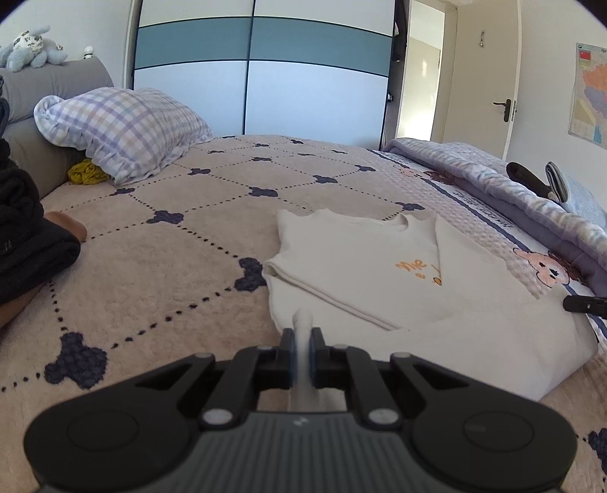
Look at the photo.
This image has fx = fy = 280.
The depth of the spot at pixel <435, 240> is 0.403 meters.
Relative to the camera, the spot at pixel <367, 275> sits at a depth of 0.299 meters.
The depth offset of the spot at pixel <379, 50> relative to the spot at pixel <195, 246> is 1.011 meters.
Comparing how far the spot at pixel <285, 96> and the spot at pixel <163, 310> are from the camera, the nearer is the spot at pixel <163, 310>.
Relative to the camera, the spot at pixel <393, 157> sits at a depth of 1.121 meters.
Measured point to point, the spot at pixel <285, 96> and the spot at pixel <393, 157> are 0.811 meters apart.
